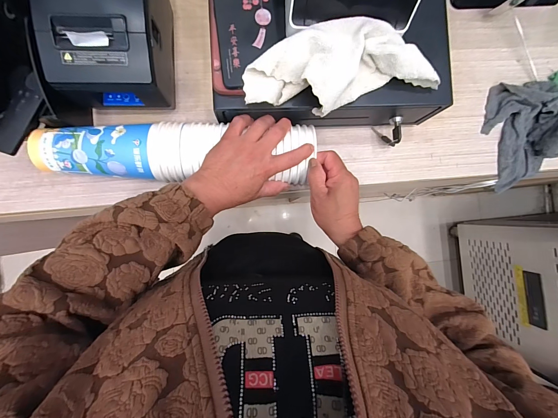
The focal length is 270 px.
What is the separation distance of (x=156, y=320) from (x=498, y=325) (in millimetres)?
1397

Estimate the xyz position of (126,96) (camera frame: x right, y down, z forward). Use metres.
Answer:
(-0.222, -0.165, 0.399)

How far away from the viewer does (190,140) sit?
0.364m

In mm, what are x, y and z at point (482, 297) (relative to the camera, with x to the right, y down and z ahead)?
(871, 378, 1168)

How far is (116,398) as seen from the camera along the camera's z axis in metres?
0.159

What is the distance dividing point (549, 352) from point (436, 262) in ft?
1.953

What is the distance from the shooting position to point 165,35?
397 mm

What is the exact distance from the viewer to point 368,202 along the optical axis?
1.358 metres

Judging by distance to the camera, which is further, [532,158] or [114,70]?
[532,158]

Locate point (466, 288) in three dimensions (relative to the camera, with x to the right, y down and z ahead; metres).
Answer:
(0.865, 0.369, 1.262)

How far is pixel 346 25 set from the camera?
328 millimetres

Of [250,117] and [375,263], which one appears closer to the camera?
[375,263]

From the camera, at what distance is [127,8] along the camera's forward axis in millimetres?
318

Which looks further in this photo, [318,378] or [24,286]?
[24,286]

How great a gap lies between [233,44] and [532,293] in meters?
1.242

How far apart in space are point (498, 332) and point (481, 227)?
0.431 meters

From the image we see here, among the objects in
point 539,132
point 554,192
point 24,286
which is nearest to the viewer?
point 24,286

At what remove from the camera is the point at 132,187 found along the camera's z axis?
434 millimetres

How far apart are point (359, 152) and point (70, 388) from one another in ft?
1.498

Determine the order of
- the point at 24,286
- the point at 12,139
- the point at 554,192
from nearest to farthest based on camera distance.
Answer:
the point at 24,286
the point at 12,139
the point at 554,192

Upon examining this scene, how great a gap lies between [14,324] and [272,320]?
0.201 m

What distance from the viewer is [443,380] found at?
0.574 ft

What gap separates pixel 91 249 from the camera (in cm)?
25.7
